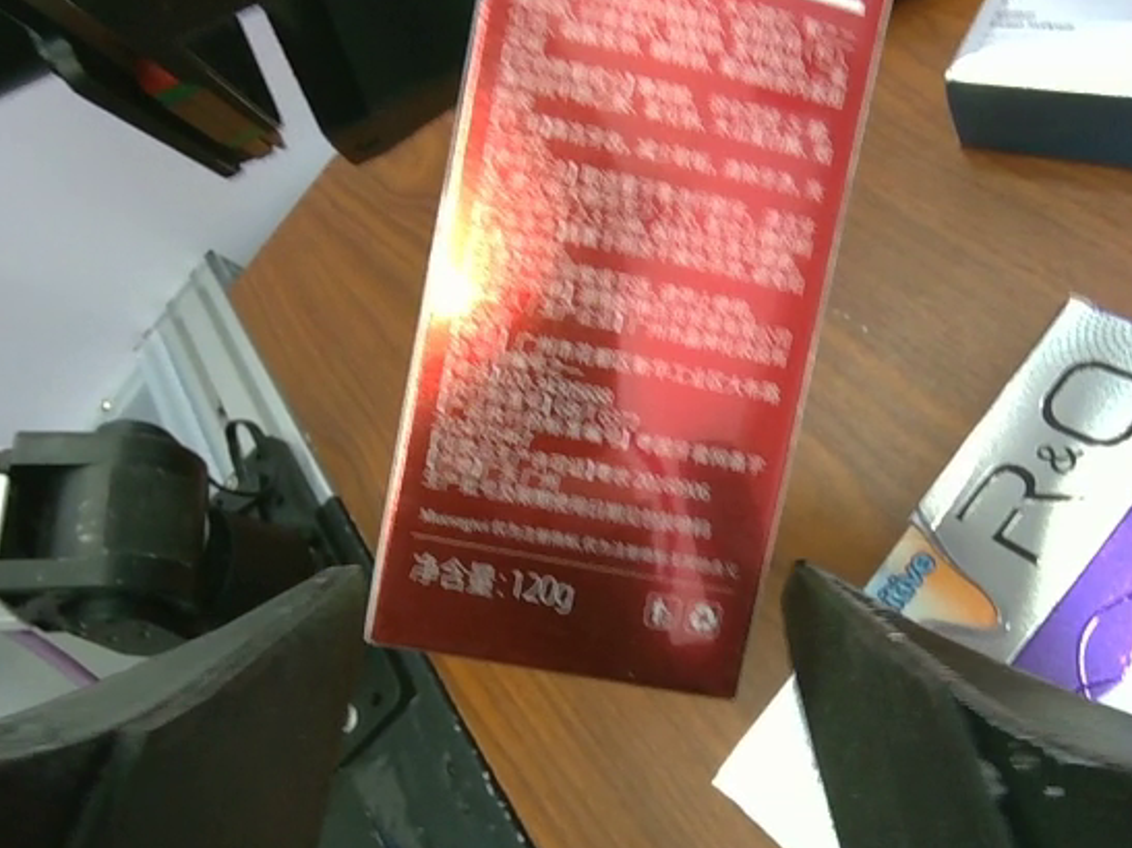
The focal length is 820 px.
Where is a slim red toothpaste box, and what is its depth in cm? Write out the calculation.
Pixel: (657, 131)
Edges: (429, 273), (812, 344)
Apparent size = √((812 − 429)² + (344 − 273)²) = 390 px
True size ≈ 5.4 cm
Distance = focal length × true size / apparent size = 820 × 5.4 / 390 = 11.4 cm
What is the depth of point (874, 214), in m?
0.328
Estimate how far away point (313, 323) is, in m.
0.509
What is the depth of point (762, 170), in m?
0.112
